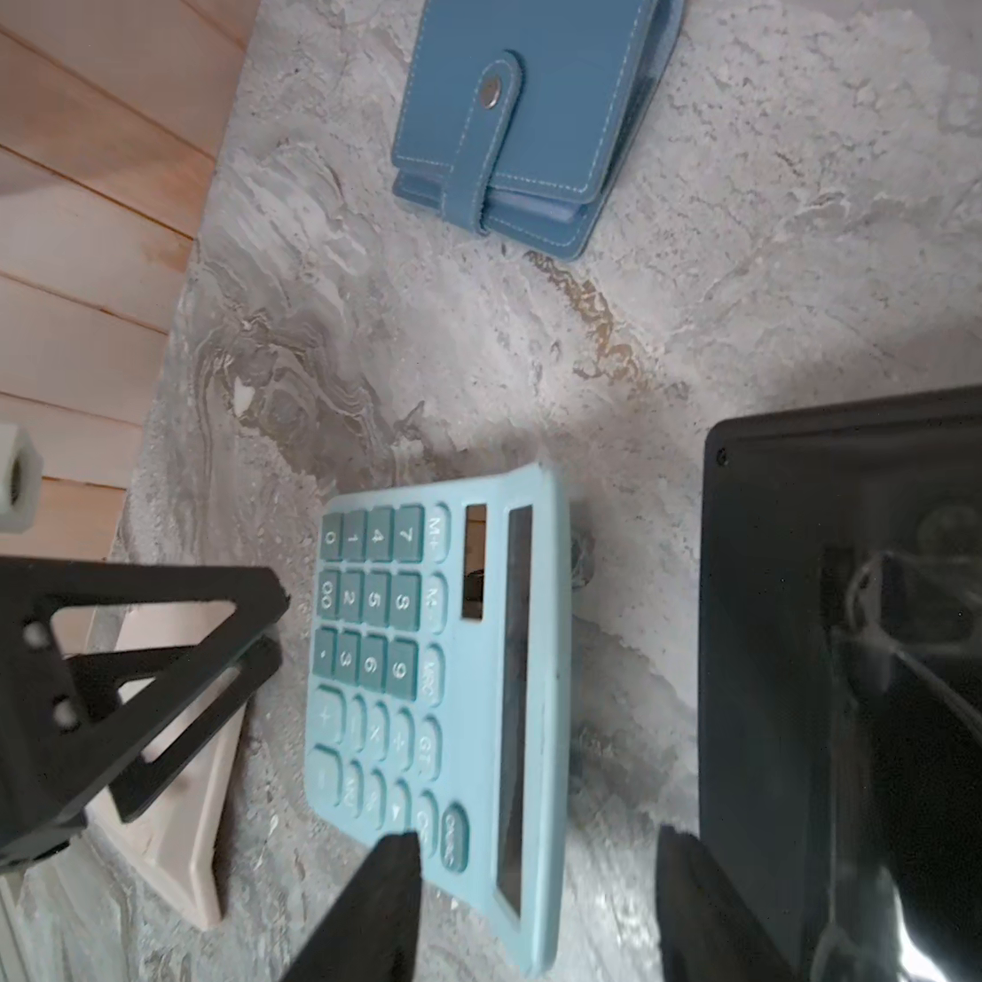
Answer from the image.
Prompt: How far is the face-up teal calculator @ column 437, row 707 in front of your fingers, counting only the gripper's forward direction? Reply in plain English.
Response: 0.078 metres along the approach axis.

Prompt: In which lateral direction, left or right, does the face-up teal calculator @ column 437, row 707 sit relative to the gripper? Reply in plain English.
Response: Left, judging by the image.

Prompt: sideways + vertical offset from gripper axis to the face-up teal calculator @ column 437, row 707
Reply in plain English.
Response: Move the gripper 0.034 metres to the left and 0.041 metres down.

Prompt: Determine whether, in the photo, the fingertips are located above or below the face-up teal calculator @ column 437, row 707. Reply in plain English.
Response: The fingertips appear below the face-up teal calculator @ column 437, row 707 in the photo.

